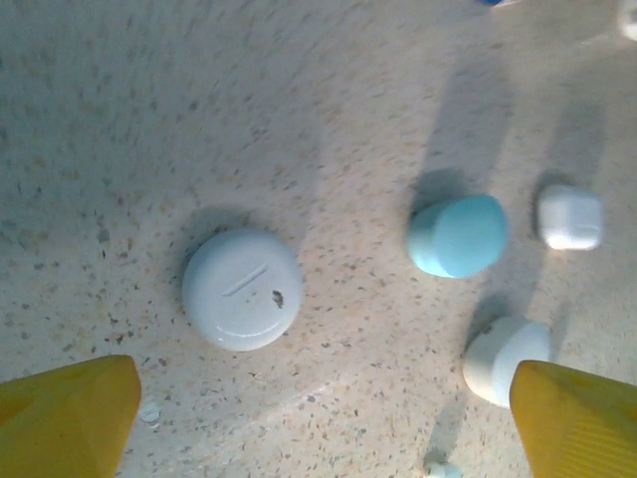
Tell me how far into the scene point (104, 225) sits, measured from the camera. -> about 14 centimetres
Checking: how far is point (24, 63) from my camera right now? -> about 13 centimetres
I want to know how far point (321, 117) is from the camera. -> about 19 centimetres
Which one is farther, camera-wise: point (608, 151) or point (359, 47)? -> point (608, 151)
